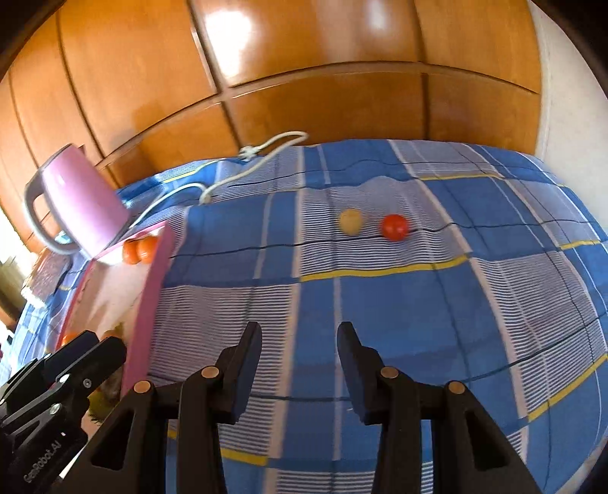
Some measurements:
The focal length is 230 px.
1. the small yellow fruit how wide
roughly 1.0 inches
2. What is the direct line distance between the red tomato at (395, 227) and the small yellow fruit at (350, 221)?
About 1.8 inches apart.
